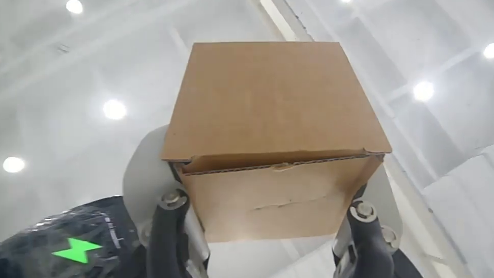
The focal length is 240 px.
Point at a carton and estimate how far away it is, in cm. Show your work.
Location: (273, 140)
Endpoints: (164, 143), (387, 138)
Size in the image = sqrt((387 - 164)^2 + (143 - 138)^2) = 223 px
Actual size: about 8.0 cm
Distance = focal length * actual size / size in the image = 240 * 8.0 / 223 = 8.6 cm
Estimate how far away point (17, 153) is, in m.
4.309
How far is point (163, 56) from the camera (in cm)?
491.6
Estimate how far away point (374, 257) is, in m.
0.074
